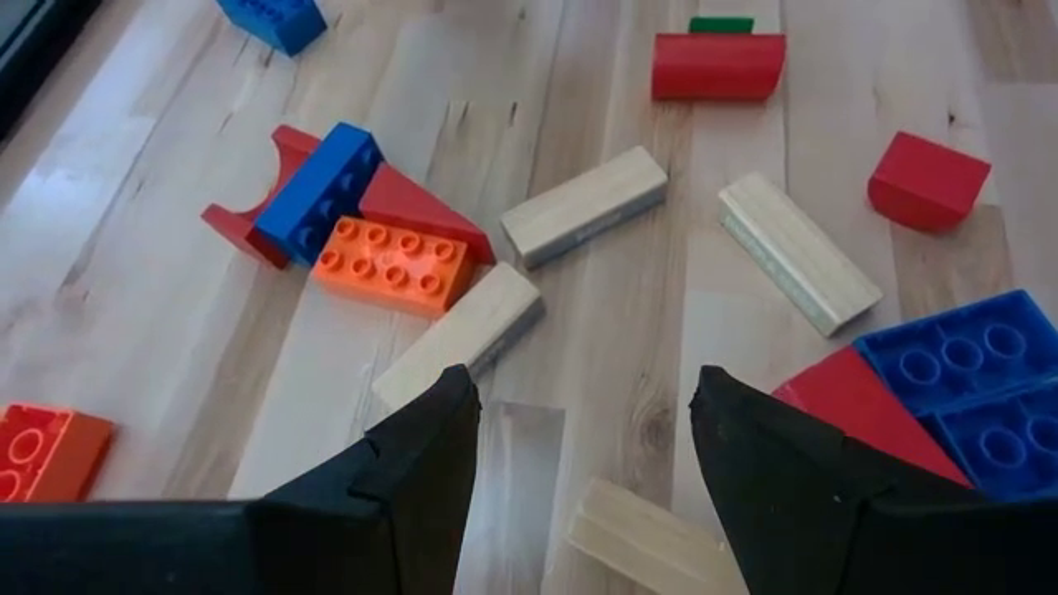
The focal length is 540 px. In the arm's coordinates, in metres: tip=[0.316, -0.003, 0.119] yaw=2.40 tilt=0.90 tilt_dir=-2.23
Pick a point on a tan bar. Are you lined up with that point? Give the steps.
Tan bar: pixel (645, 537)
Going straight down, the gripper lands at: (592, 495)
Offset right in the image ≈ 0.018 m
Offset up in the image ≈ -0.014 m
Image right, in the arm's axes = (cos(yaw), sin(yaw)) = (cos(2.40), sin(2.40)) = (-0.737, 0.675)
Image up, in the arm's axes = (-sin(yaw), cos(yaw)) = (-0.675, -0.737)
Move = offset right × image right + offset up × image up = 0.018 × (-0.737, 0.675) + (-0.014) × (-0.675, -0.737) = (-0.004, 0.022) m
Target = tip + move = (0.316, -0.003) + (-0.004, 0.022) = (0.312, 0.019) m
Distance to move = √((-0.004)² + 0.022²) = 0.022 m
Lined up (within 0.02 m)? 0.022 ≥ 0.02, so no
